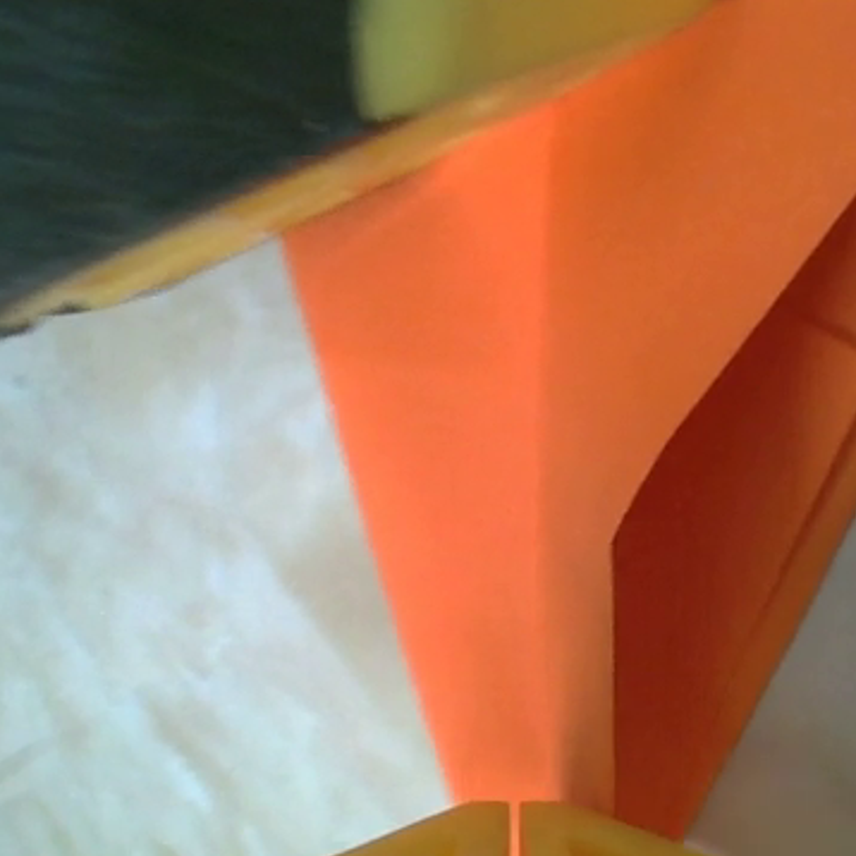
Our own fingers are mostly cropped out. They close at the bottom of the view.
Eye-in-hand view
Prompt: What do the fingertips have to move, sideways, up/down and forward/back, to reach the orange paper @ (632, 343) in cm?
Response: Shift 1.1 centimetres to the right, 4.6 centimetres up and 1.9 centimetres forward.

